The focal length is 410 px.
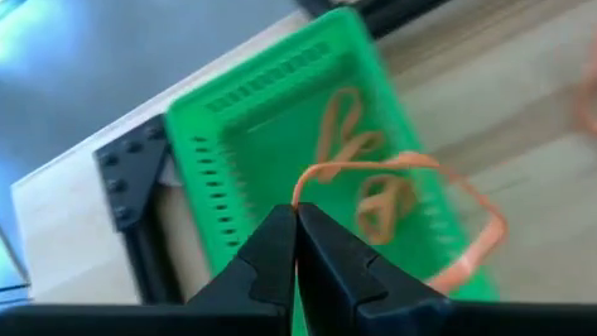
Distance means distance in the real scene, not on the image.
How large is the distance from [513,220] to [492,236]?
0.045ft

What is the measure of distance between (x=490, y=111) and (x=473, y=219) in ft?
0.19

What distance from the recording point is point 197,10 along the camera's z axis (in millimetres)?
1323

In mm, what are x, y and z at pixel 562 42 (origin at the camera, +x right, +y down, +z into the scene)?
(134, -64, 218)

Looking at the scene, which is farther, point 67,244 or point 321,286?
point 67,244

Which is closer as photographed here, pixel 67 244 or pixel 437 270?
pixel 437 270

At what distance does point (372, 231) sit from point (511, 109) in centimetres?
9.6

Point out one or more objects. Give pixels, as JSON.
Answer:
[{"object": "orange band", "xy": [407, 161]}]

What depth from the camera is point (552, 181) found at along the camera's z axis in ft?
0.70

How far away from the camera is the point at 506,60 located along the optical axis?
22.5cm

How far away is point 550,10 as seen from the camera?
22.1cm

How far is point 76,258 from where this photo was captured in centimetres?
29.5

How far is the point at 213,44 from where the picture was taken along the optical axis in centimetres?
129.0

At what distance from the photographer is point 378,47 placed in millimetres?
246

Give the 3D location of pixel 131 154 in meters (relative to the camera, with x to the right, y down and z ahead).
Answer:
(-0.112, -0.009, 0.264)

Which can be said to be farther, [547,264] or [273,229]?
[547,264]

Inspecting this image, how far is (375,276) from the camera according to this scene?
0.225 feet

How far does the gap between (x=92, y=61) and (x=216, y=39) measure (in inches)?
20.68
